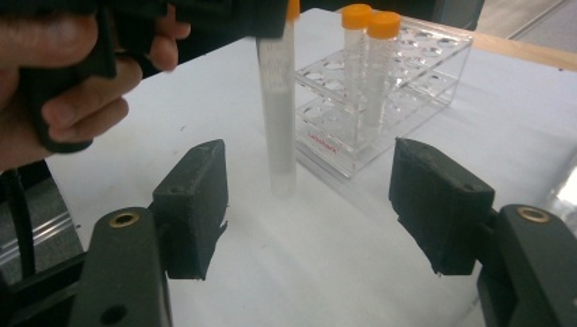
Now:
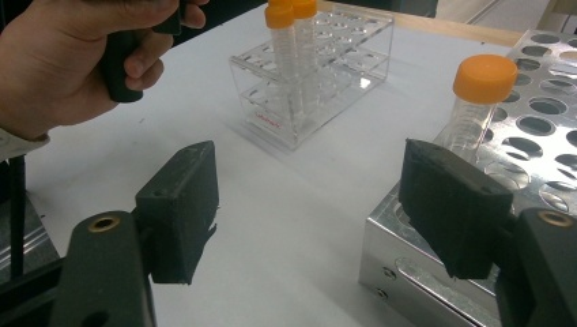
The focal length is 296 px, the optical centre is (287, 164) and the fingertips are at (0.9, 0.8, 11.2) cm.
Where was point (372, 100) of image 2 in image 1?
[435, 127]
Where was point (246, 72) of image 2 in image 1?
[306, 90]
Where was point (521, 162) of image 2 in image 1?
out of view
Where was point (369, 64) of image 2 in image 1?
[435, 88]
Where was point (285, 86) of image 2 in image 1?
[349, 109]
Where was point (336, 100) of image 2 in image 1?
[400, 126]
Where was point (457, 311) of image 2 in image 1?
out of view
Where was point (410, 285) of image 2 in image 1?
out of view
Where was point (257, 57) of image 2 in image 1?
[318, 74]
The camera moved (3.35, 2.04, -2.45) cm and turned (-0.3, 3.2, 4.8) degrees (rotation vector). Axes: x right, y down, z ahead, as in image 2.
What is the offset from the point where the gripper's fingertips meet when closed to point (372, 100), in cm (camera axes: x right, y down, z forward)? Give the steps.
Match in image 1: (435, 127)
Lens distortion: small
Corrected for the turn = (435, 127) rotated by (0.3, -3.2, -4.8) degrees = (411, 115)
Shift in x = 411 - 372 = 39 px
Pixels from centre = 411 - 287 = 124 px
Depth = (focal length × move right - pixels from centre × move ahead) / shift = (296 × 3.35 - 124 × (-2.45)) / 39 = (991.6 - (-303.8)) / 39 = 1295.4 / 39 = 33.2 cm
Right of the camera = (x - centre x) × depth / focal length = (372 - 287) × 33.2 / 296 = 9.5 cm
Down from the camera = (y - centre y) × depth / focal length = (100 - 164) × 33.2 / 296 = -7.2 cm
From the fingertips = (right, down, depth) - fingertips = (9.5, -7.2, 33.2) - (0.9, 0.8, 11.2) = (8.6, -8.0, 22.0) cm
Between the fingers? no
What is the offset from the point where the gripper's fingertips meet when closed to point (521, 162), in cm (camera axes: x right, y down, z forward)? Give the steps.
Match in image 1: out of view, so can't triangulate
Estimated depth ≈ 15.0 cm
Right of the camera = (x - centre x) × depth / focal length = (521 - 287) × 15.0 / 296 = 11.9 cm
Down from the camera = (y - centre y) × depth / focal length = (162 - 164) × 15.0 / 296 = -0.1 cm
From the fingertips = (right, down, depth) - fingertips = (11.9, -0.1, 15.0) - (0.9, 0.8, 11.2) = (11.0, -0.9, 3.8) cm
Between the fingers? no
